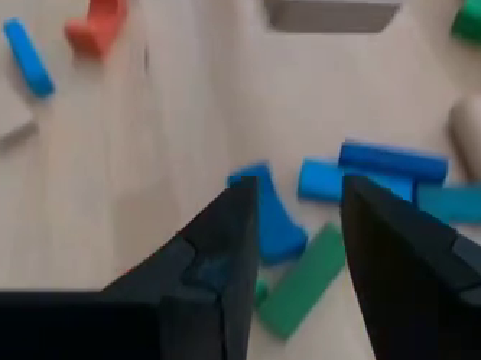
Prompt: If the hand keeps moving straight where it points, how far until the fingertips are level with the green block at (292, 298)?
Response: About 13.3 centimetres, forward only.

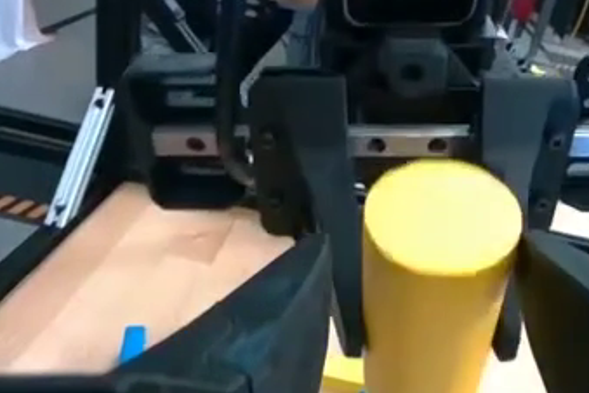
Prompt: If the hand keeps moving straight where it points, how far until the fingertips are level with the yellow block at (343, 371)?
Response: About 26.7 centimetres, forward only.

